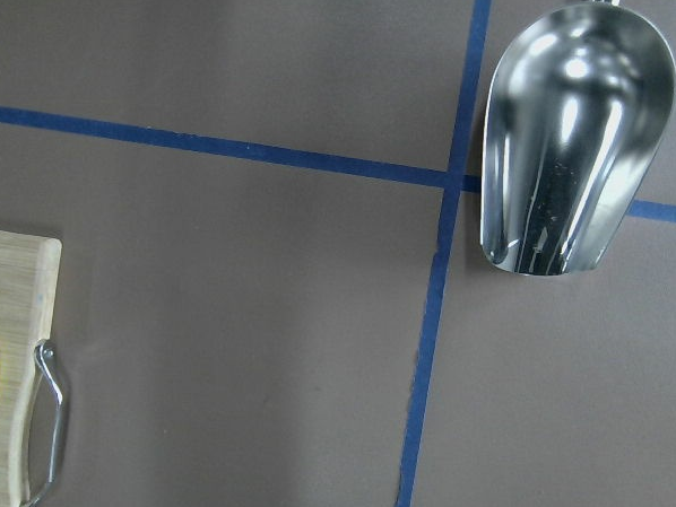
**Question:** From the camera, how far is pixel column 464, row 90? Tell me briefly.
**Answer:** Looks like 12.6 inches.

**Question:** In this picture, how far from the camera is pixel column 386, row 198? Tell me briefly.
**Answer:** 12.7 inches or so.

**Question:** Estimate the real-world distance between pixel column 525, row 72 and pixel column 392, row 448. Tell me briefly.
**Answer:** Approximately 9.3 inches.

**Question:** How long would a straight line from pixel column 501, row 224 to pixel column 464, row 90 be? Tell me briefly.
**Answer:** roughly 3.4 inches

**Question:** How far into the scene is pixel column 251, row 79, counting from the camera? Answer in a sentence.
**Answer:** It's about 12.6 inches away.

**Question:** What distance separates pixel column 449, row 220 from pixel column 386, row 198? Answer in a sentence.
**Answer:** It comes to 1.6 inches.

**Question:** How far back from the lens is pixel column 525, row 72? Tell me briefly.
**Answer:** Around 11.6 inches.

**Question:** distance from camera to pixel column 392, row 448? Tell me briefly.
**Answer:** Approximately 12.9 inches.

